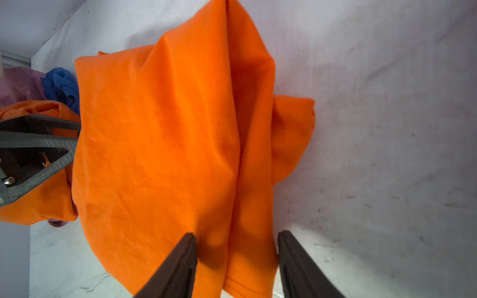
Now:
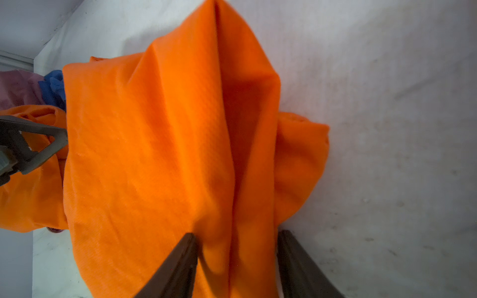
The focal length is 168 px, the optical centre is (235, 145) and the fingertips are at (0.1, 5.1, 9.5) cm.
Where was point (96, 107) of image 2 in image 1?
[109, 94]
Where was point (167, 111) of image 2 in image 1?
[177, 93]
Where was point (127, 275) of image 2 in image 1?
[137, 245]
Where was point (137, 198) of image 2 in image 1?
[145, 176]
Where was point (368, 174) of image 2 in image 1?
[347, 143]
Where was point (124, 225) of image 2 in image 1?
[133, 201]
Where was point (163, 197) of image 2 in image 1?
[169, 174]
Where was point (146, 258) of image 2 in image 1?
[154, 228]
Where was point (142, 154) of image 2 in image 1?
[151, 134]
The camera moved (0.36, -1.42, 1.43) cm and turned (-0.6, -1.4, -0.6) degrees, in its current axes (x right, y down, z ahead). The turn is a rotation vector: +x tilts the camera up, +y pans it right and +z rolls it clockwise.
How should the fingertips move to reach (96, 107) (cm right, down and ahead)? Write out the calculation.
In image 1: (109, 94)
Lens distortion: small
Without the rotation = (109, 94) rotated by (0.6, 1.4, 0.6) degrees = (115, 92)
Parallax in x = 115 - 96 = 19 px
Pixels from centre = 115 - 235 = -120 px
Depth = (focal length × move right - pixels from centre × move ahead) / parallax = (168 × 0.36 - (-120) × 1.43) / 19 = (60.48 - (-171.6)) / 19 = 232.08 / 19 = 12.2 cm
Right of the camera ≈ -10.2 cm
Down from the camera ≈ -2.6 cm
From the fingertips = (right, down, depth) - fingertips = (-10.2, -2.6, 12.2) - (0.1, 5.1, 9.5) = (-10.3, -7.7, 2.7) cm
Between the fingers? no
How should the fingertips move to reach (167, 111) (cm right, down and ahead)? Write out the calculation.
In image 1: (177, 93)
Lens distortion: small
Without the rotation = (177, 93) rotated by (0.6, 1.4, 0.6) degrees = (182, 91)
Parallax in y = 91 - 111 = -20 px
Pixels from centre = 91 - 145 = -54 px
Depth = (focal length × move down - pixels from centre × move ahead) / parallax = (168 × (-1.42) - (-54) × 1.43) / (-20) = (-238.56 - (-77.22)) / (-20) = -161.34 / (-20) = 8.1 cm
Right of the camera = (x - centre x) × depth / focal length = (167 - 235) × 8.1 / 168 = -3.3 cm
Down from the camera = (y - centre y) × depth / focal length = (111 - 145) × 8.1 / 168 = -1.6 cm
From the fingertips = (right, down, depth) - fingertips = (-3.3, -1.6, 8.1) - (0.1, 5.1, 9.5) = (-3.4, -6.7, -1.4) cm
Between the fingers? no
